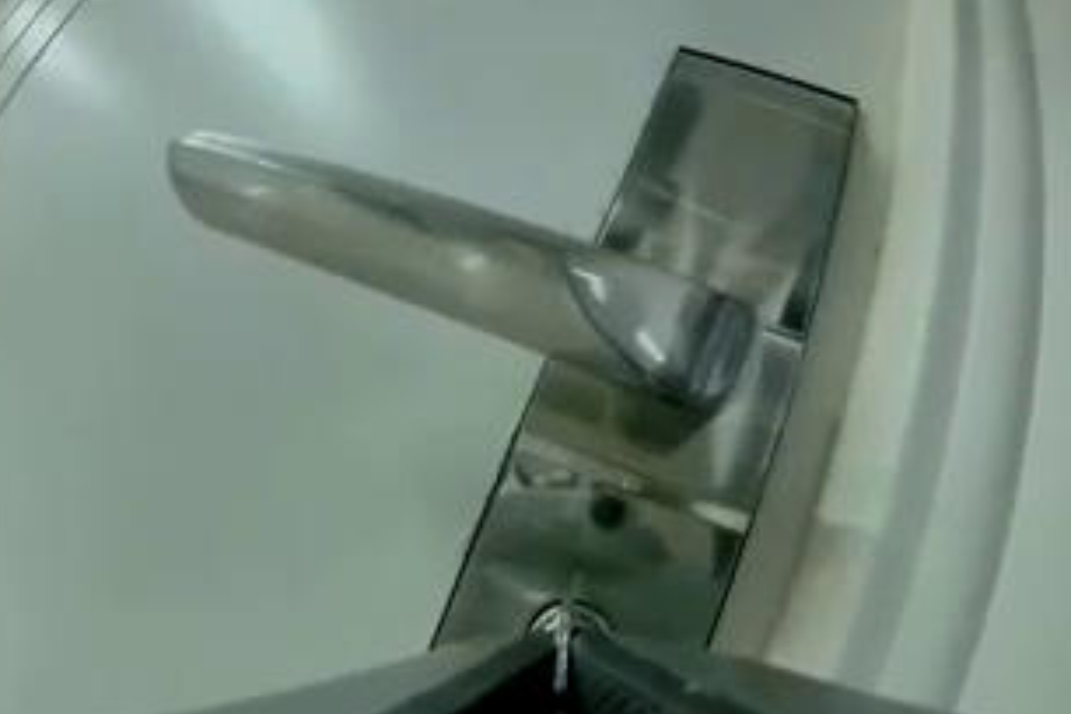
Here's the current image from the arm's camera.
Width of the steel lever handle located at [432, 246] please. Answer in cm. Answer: That'd be about 2 centimetres.
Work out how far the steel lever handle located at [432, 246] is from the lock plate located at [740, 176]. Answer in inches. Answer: Estimated: 4 inches.
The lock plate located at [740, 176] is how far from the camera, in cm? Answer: It's roughly 16 centimetres from the lens.
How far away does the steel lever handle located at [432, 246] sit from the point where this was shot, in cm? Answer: 9 centimetres, roughly.
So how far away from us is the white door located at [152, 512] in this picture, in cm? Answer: Its depth is about 15 centimetres.
